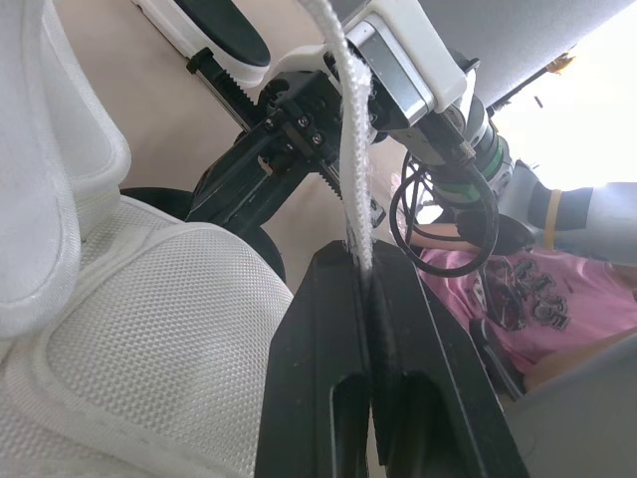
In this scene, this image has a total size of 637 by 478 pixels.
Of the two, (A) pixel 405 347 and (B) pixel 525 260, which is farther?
(B) pixel 525 260

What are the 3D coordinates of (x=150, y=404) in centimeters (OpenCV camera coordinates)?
(-3.7, 3.6, 8.4)

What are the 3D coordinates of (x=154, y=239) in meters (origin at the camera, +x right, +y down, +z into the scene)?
(-0.051, 0.000, 0.120)

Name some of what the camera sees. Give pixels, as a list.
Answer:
- thin white strap [343, 149]

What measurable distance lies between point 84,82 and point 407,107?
0.107m

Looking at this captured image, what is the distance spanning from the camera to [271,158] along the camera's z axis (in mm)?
187

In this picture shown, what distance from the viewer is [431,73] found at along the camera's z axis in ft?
0.448

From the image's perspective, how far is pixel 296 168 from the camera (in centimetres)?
19.2

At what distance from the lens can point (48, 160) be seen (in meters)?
0.087

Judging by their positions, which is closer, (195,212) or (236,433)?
(236,433)

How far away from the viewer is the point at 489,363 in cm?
82.4

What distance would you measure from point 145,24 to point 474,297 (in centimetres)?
88.2

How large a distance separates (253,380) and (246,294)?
0.101 ft

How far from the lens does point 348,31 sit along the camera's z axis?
0.426 ft

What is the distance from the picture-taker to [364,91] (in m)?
0.069

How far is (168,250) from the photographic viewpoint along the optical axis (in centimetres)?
11.9

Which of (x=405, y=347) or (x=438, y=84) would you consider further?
(x=438, y=84)

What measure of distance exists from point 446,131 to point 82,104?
14.0 cm
